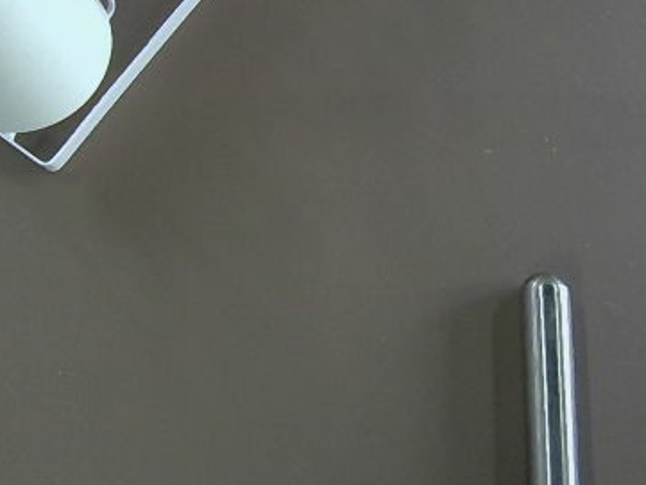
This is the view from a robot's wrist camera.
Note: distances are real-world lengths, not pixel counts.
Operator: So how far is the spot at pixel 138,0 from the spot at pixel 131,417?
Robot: Approximately 21.2 centimetres.
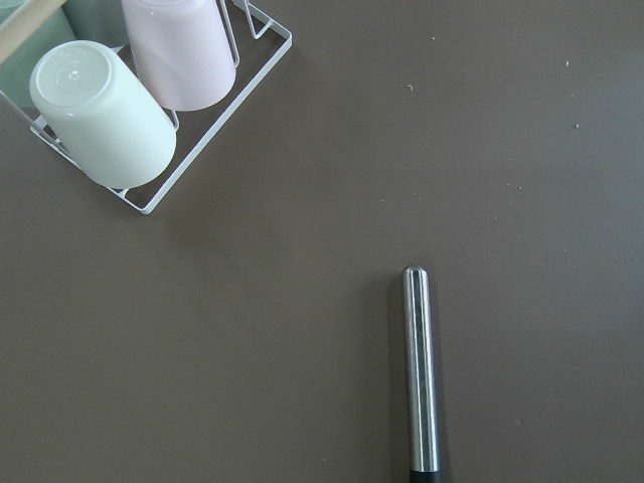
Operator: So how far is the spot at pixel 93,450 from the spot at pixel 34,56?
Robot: Approximately 30.8 centimetres.
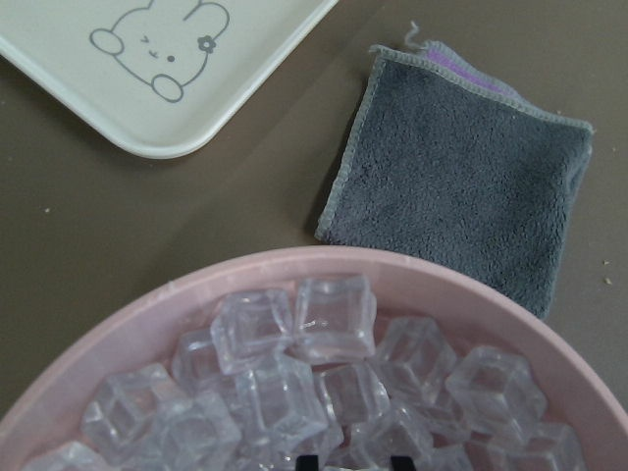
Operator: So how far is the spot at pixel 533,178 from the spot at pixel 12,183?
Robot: Approximately 26.4 centimetres.
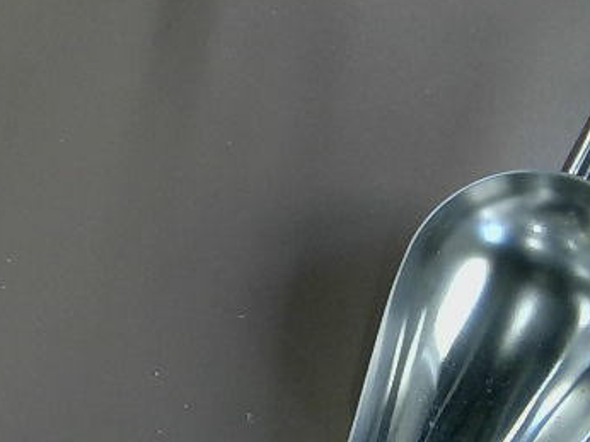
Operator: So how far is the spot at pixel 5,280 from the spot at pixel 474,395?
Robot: Approximately 20.4 centimetres.
